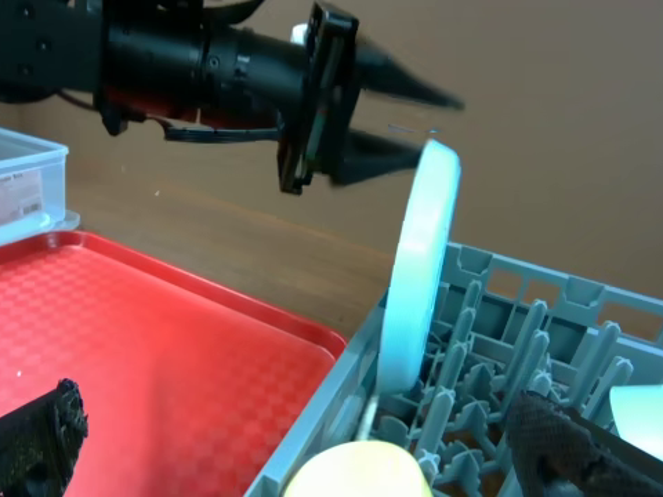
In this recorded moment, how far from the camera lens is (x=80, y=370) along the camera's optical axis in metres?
0.341

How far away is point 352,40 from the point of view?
0.735 feet

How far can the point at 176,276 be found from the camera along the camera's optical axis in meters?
0.480

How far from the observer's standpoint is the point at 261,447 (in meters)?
0.309

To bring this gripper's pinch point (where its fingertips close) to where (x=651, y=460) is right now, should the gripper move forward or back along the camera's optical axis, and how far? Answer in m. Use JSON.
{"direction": "back", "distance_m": 0.026}

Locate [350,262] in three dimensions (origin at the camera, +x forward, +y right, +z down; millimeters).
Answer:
(600, 23, 19)

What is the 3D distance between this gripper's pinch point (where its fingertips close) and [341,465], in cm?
10.4

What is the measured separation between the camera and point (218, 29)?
224mm

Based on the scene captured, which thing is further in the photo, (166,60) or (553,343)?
(553,343)

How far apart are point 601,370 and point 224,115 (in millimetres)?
370

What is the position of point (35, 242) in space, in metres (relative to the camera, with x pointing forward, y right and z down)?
(0.489, -0.343, -0.007)

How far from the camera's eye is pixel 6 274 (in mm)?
442

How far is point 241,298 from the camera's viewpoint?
1.490 ft

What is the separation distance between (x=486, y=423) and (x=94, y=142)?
80.7cm

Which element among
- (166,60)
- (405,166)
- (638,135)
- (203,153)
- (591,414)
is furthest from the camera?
(203,153)

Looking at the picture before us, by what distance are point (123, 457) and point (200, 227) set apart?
395mm

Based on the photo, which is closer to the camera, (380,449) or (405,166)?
(380,449)

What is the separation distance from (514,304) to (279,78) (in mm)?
312

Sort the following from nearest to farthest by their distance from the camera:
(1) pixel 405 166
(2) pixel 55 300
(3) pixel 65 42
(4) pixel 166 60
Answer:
(3) pixel 65 42
(4) pixel 166 60
(1) pixel 405 166
(2) pixel 55 300

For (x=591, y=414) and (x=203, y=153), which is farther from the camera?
(x=203, y=153)

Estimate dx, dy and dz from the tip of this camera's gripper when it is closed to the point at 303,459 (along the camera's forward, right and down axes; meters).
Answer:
(0.109, -0.005, 0.062)

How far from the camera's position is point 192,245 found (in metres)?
0.579

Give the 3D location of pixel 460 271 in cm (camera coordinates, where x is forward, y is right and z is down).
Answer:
(43.9, 12.2, 2.2)

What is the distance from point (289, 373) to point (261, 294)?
0.436ft

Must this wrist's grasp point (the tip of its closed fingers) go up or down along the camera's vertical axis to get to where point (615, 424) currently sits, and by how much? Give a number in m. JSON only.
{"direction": "down", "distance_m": 0.058}

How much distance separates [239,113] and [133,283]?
302mm

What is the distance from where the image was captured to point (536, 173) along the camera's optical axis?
54.6 centimetres
